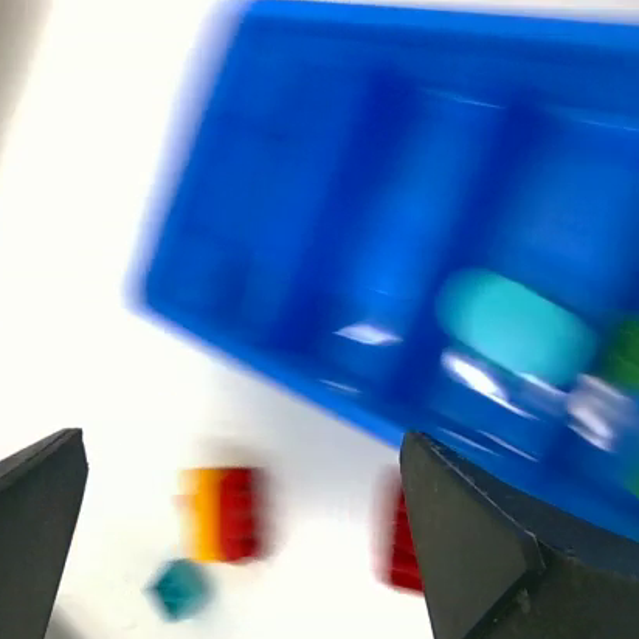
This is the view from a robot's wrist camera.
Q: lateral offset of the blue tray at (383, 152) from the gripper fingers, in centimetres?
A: 7.7 centimetres right
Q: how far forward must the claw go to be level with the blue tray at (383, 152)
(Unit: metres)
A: 0.262 metres
